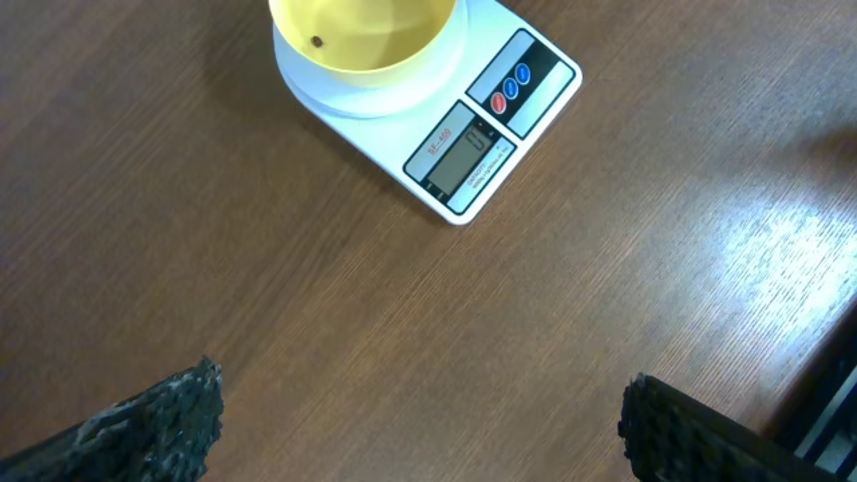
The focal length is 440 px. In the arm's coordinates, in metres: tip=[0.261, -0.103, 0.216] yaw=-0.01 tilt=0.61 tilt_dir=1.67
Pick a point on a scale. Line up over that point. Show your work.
Scale: pixel (447, 126)
Where the gripper would land: (450, 334)
Offset right in the image ≈ -0.001 m
Offset up in the image ≈ 0.150 m
Image right, in the arm's axes = (cos(yaw), sin(yaw)) = (cos(-0.01), sin(-0.01)) = (1.000, -0.010)
Image up, in the arm's axes = (-sin(yaw), cos(yaw)) = (0.010, 1.000)
Move = offset right × image right + offset up × image up = -0.001 × (1.000, -0.010) + 0.150 × (0.010, 1.000) = (0.001, 0.150) m
New position = tip + move = (0.261, -0.103) + (0.001, 0.150) = (0.262, 0.047) m
Distance to move = √(0.001² + 0.150²) = 0.150 m
Lined up to begin with (within 0.02 m)? 0.150 ≥ 0.02, so no
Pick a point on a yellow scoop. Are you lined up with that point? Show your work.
Yellow scoop: pixel (364, 38)
Where the gripper would land: (450, 334)
Offset right in the image ≈ -0.059 m
Offset up in the image ≈ 0.208 m
Image right, in the arm's axes = (cos(yaw), sin(yaw)) = (cos(-0.01), sin(-0.01)) = (1.000, -0.010)
Image up, in the arm's axes = (-sin(yaw), cos(yaw)) = (0.010, 1.000)
Move = offset right × image right + offset up × image up = -0.059 × (1.000, -0.010) + 0.208 × (0.010, 1.000) = (-0.057, 0.209) m
New position = tip + move = (0.261, -0.103) + (-0.057, 0.209) = (0.204, 0.106) m
Distance to move = √((-0.057)² + 0.209²) = 0.217 m
Lined up (within 0.02 m)? 0.217 ≥ 0.02, so no
